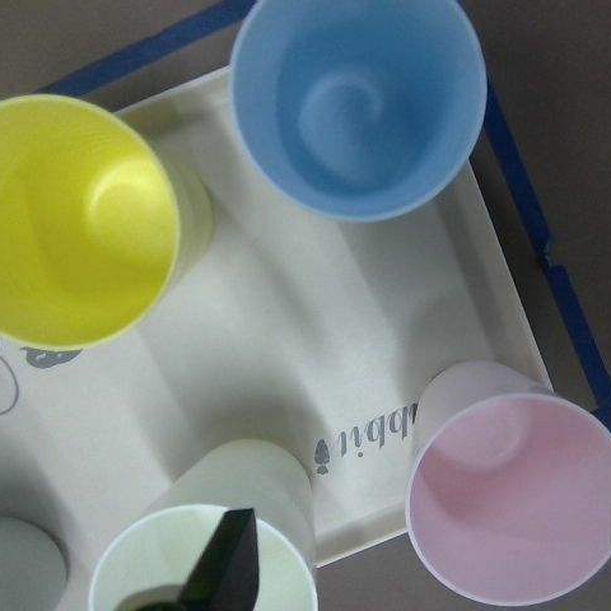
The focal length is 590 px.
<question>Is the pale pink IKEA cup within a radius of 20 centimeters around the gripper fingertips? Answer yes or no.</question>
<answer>yes</answer>
